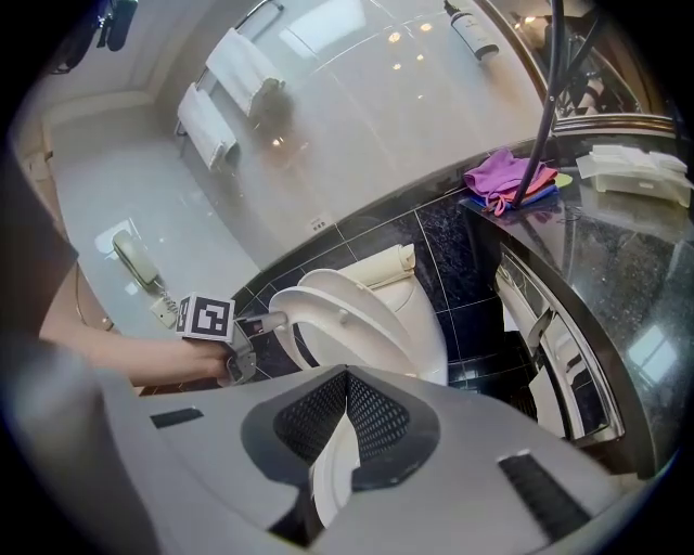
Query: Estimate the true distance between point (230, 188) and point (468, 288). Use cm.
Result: Around 95.7 centimeters, point to point.
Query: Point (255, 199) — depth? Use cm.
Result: I'd estimate 51.1 centimeters.
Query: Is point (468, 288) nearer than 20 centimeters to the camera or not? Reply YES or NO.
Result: NO
